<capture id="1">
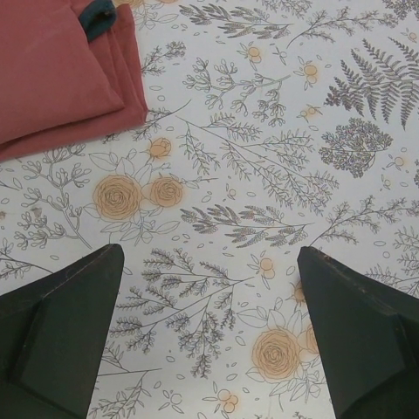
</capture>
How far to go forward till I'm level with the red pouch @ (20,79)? 16.7 cm
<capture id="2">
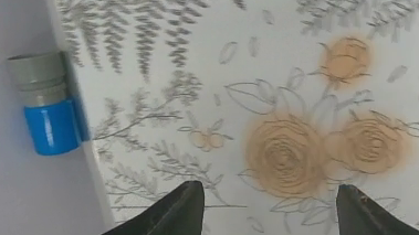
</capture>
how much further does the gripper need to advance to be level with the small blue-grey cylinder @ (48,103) 9.9 cm
